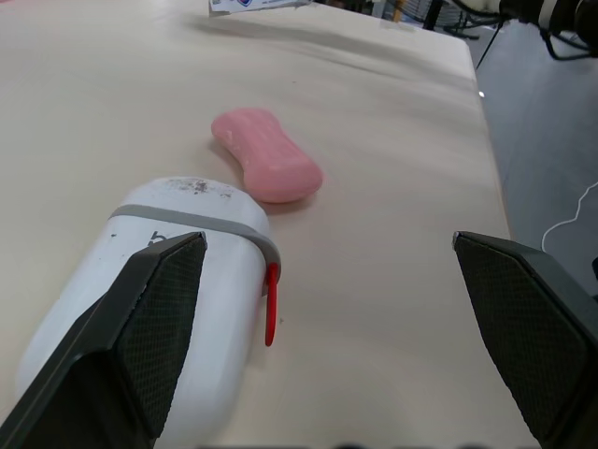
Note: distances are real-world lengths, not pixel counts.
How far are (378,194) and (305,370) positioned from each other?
5.12 inches

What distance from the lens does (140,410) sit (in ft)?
0.208

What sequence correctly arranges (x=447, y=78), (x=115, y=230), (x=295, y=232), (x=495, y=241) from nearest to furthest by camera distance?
(x=495, y=241) < (x=115, y=230) < (x=295, y=232) < (x=447, y=78)

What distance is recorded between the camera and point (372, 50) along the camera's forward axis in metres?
0.475

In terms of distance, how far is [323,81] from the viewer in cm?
36.1

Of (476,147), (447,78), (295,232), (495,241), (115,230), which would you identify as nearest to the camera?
(495,241)

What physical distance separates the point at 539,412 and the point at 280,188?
0.152 meters

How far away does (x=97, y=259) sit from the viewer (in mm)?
119

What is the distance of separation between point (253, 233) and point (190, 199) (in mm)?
30

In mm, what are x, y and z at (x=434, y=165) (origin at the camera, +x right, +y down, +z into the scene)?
(101, -44, 275)

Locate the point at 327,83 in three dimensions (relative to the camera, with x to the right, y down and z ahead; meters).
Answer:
(0.026, -0.138, 0.361)

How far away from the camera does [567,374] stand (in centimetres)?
6.1

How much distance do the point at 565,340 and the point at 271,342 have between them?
9.6 cm

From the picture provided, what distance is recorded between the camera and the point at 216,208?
0.485 ft

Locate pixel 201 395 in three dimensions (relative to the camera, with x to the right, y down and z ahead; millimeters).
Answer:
(-27, 46, 97)

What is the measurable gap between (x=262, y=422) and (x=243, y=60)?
1.125 feet

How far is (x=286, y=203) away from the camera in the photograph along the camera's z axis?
0.210 m

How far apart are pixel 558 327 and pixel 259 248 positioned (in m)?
0.103

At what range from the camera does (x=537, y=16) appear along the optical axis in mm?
394

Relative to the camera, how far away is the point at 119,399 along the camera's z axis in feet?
0.199

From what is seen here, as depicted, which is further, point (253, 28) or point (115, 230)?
point (253, 28)

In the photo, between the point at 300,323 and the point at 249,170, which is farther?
the point at 249,170

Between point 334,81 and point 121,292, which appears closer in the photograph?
point 121,292
